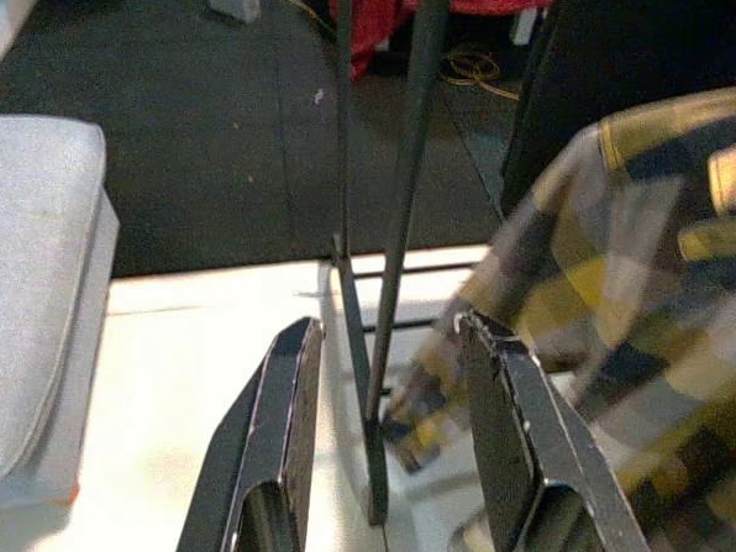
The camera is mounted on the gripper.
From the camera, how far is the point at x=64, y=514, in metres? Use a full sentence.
Along the camera's viewing axis, the point at x=64, y=514 is 0.702 metres out.

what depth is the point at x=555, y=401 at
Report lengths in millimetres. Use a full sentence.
From where the picture was taken, the point at x=555, y=401 is about 80 millimetres away.

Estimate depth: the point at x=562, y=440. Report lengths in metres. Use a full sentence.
The camera sees the point at x=562, y=440 at a depth of 0.074 metres.

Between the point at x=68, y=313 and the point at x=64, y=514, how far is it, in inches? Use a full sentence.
The segment joining the point at x=64, y=514 and the point at x=68, y=313 has a length of 12.7 inches.

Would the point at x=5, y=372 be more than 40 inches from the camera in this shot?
no

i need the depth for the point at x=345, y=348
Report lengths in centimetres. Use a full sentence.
The range from the camera to the point at x=345, y=348 is 89.6 centimetres.

